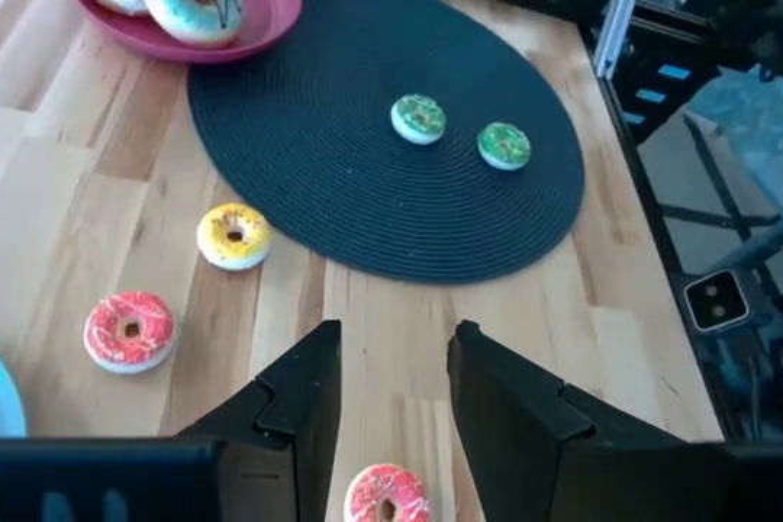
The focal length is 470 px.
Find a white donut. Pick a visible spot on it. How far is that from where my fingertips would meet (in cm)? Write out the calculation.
Where the fingertips would meet: pixel (403, 347), depth ≈ 11.0 cm
White donut: pixel (213, 28), depth ≈ 38.1 cm
Ahead = object depth - fingertip depth = 38.1 - 11.0 = 27.1 cm
Right of the fingertips ≈ -13.0 cm
Down from the fingertips ≈ -21.3 cm
Straight-line distance = √(ahead² + right² + down²) = √(27.1² + (-13.0)² + (-21.3)²) = 36.8 cm
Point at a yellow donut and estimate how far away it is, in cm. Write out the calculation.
Location: (232, 232)
Opposite edges: (197, 237), (268, 237)
Span in pixels = 268 - 197 = 71 px
Real span ≈ 4.6 cm
Distance = focal length · real span / span in pixels = 470 · 4.6 / 71 = 30.5 cm
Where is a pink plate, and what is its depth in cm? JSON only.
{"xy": [261, 36], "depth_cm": 43.5}
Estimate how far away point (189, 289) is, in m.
0.30
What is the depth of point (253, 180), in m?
0.36
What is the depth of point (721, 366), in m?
0.38
